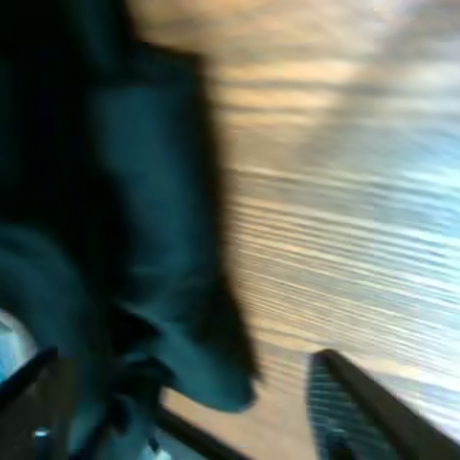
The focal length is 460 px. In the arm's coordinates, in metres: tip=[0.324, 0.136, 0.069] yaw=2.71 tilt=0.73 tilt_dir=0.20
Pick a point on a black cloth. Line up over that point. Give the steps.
Black cloth: pixel (41, 113)
Spot straight below the gripper: (356, 144)
Offset right in the picture ≈ -0.094 m
Offset up in the picture ≈ -0.003 m
Picture right, in the arm's axes = (cos(yaw), sin(yaw)) = (cos(2.71), sin(2.71)) = (-0.908, 0.418)
Picture up, in the arm's axes = (-sin(yaw), cos(yaw)) = (-0.418, -0.908)
Move = offset right × picture right + offset up × picture up = -0.094 × (-0.908, 0.418) + (-0.003) × (-0.418, -0.908) = (0.087, -0.037) m
Target = tip + move = (0.324, 0.136) + (0.087, -0.037) = (0.411, 0.099) m
Distance to move = √(0.087² + (-0.037)²) = 0.095 m
Lined up already (within 0.02 m)? 0.095 ≥ 0.02, so no
